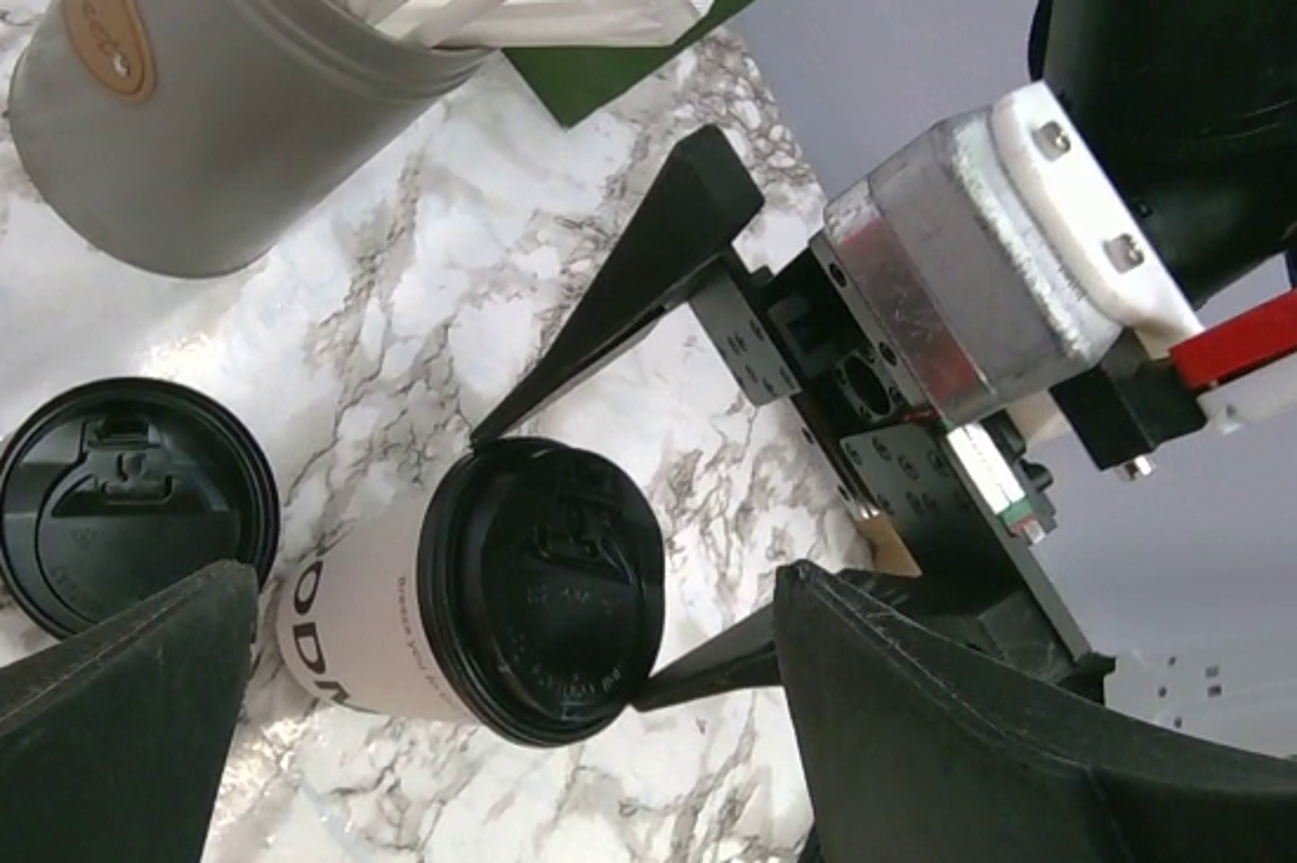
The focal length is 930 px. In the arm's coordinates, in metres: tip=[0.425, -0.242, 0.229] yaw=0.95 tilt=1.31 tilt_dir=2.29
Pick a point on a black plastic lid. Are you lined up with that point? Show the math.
Black plastic lid: at (538, 536)
Where the gripper would land if it went straight down: (99, 688)
Gap right in the image ≈ 0.074 m
Gap up in the image ≈ 0.038 m
Image right, in the arm's axes = (cos(yaw), sin(yaw)) = (cos(0.95), sin(0.95)) = (0.582, 0.813)
Image up, in the arm's axes = (-sin(yaw), cos(yaw)) = (-0.813, 0.582)
Move = gap right · image right + gap up · image up = 0.074 · (0.582, 0.813) + 0.038 · (-0.813, 0.582) = (0.012, 0.082) m
Goal = tip + move = (0.425, -0.242) + (0.012, 0.082) = (0.437, -0.160) m
Distance to move = √(0.012² + 0.082²) = 0.083 m
Lined up (within 0.02 m)? 0.083 ≥ 0.02, so no
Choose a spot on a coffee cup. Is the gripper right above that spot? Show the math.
Coffee cup: at (498, 604)
Where the gripper would land if it went straight down: (99, 688)
Gap right in the image ≈ 0.059 m
Gap up in the image ≈ 0.017 m
Image right, in the arm's axes = (cos(yaw), sin(yaw)) = (cos(0.95), sin(0.95)) = (0.582, 0.813)
Image up, in the arm's axes = (-sin(yaw), cos(yaw)) = (-0.813, 0.582)
Move = gap right · image right + gap up · image up = 0.059 · (0.582, 0.813) + 0.017 · (-0.813, 0.582) = (0.021, 0.058) m
Goal = tip + move = (0.425, -0.242) + (0.021, 0.058) = (0.446, -0.184) m
Distance to move = √(0.021² + 0.058²) = 0.062 m
Lined up (within 0.02 m)? 0.062 ≥ 0.02, so no
